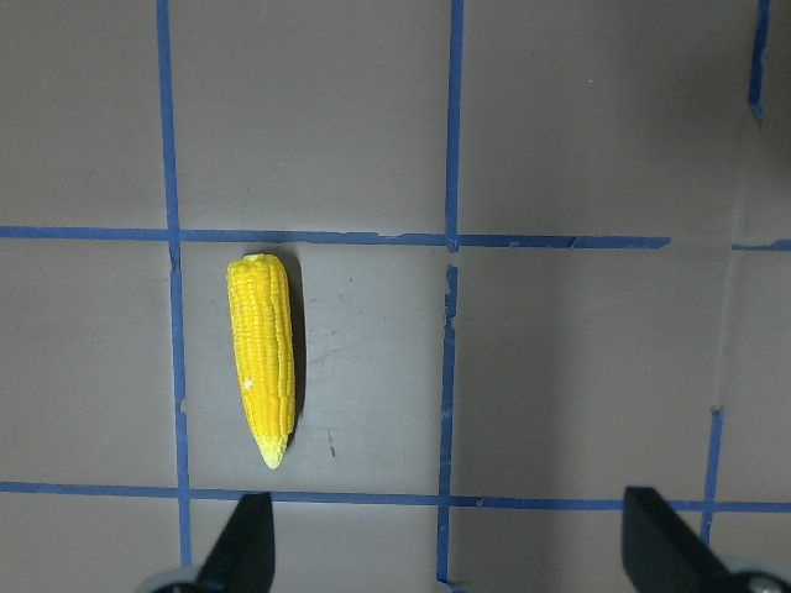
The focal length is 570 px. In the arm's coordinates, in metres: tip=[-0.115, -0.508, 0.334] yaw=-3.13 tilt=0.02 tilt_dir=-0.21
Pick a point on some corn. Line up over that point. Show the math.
Corn: pixel (256, 277)
Going straight down, the gripper lands at: (422, 321)
Error right in the picture ~ -0.132 m
Error up in the picture ~ 0.045 m
Picture right, in the arm's axes = (cos(yaw), sin(yaw)) = (cos(-3.13), sin(-3.13)) = (-1.000, -0.012)
Picture up, in the arm's axes = (-sin(yaw), cos(yaw)) = (0.012, -1.000)
Move = error right * picture right + error up * picture up = -0.132 * (-1.000, -0.012) + 0.045 * (0.012, -1.000) = (0.133, -0.043) m
Goal = tip + move = (-0.115, -0.508) + (0.133, -0.043) = (0.018, -0.551) m
Length of the move = sqrt(0.133**2 + (-0.043)**2) = 0.140 m
Lined up already (within 0.02 m)? 0.140 >= 0.02, so no
